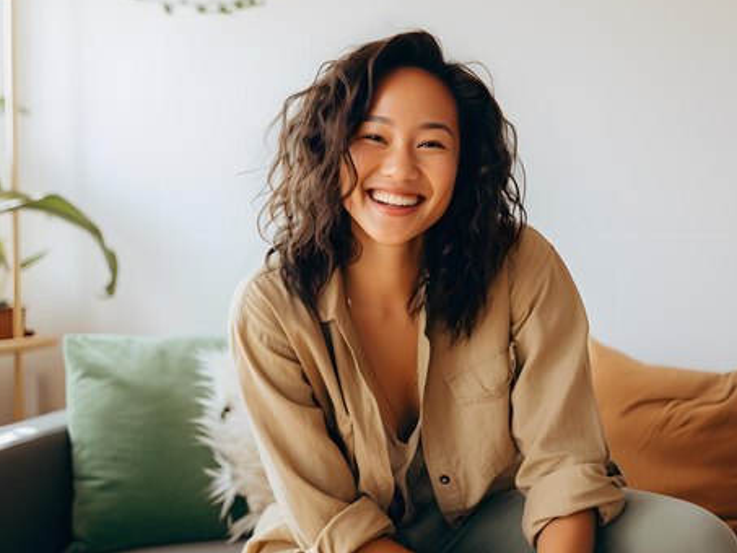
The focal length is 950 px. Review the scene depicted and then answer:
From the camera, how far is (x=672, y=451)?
5.52 feet

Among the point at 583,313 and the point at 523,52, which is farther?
the point at 523,52

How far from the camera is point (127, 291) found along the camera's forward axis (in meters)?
2.15

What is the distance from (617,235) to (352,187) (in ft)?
2.93

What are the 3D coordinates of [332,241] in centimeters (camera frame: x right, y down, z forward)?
(-5, -5, 130)

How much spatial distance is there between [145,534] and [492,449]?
69 cm

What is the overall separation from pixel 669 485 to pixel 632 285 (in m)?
0.46

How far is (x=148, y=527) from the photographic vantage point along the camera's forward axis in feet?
5.38

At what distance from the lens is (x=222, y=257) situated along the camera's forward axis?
2106mm

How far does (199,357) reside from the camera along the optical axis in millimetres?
1777

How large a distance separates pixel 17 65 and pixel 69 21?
0.16 metres

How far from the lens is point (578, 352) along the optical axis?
124 cm

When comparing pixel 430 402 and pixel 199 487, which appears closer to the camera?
pixel 430 402

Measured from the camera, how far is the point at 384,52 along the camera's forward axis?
4.12ft

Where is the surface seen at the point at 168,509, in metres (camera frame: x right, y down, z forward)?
(-0.35, 0.40, 1.65)

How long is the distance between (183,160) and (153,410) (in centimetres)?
64

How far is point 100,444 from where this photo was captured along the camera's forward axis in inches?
65.1

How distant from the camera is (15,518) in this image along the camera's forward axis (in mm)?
1474

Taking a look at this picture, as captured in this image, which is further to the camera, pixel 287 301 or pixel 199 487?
pixel 199 487

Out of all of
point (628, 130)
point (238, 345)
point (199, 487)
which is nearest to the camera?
point (238, 345)

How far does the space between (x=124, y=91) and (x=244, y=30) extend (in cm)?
30

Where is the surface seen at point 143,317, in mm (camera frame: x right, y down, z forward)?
(-505, 93, 2146)

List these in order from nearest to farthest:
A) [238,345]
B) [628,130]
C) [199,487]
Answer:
[238,345], [199,487], [628,130]
